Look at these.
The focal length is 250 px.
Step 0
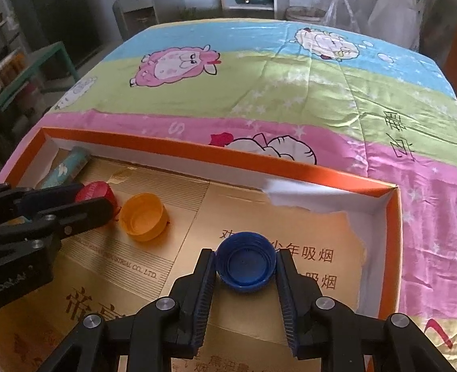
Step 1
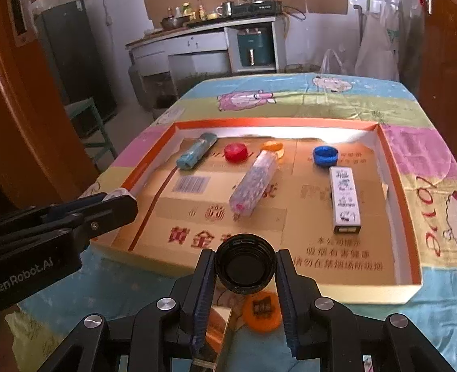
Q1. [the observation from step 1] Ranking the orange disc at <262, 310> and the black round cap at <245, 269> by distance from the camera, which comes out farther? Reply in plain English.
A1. Farther: the orange disc

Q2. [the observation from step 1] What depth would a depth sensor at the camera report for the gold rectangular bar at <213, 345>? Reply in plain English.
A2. Estimated at 14.3 cm.

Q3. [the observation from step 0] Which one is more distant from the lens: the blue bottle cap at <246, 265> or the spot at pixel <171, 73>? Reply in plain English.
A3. The spot at pixel <171, 73> lies farther out.

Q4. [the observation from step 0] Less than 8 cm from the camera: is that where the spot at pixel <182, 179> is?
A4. No

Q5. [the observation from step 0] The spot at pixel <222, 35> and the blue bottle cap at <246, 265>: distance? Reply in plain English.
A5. Looks like 32.7 cm.

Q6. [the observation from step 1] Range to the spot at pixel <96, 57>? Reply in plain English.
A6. About 222.1 cm.

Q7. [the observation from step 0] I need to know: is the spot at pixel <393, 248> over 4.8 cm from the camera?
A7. Yes

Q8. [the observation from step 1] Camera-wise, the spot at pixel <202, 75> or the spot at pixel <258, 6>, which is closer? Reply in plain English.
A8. The spot at pixel <258, 6>.

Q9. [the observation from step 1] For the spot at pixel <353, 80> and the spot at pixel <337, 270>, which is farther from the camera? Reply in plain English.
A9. The spot at pixel <353, 80>.

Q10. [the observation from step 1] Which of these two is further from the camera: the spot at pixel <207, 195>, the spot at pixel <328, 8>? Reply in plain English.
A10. The spot at pixel <328, 8>, by depth.

